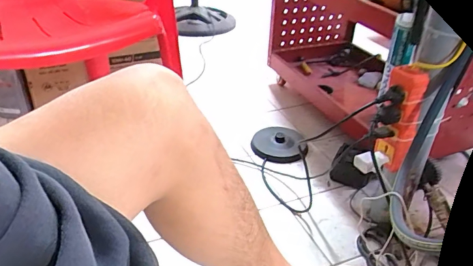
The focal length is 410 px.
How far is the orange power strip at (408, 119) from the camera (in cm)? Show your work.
Endpoints: (414, 66), (388, 170)
True size ≈ 20.3 cm
Apparent size = √((414 − 388)² + (170 − 66)²) = 107 px
Distance = focal length × true size ÷ apparent size = 410 × 20.3 ÷ 107 = 77.8 cm
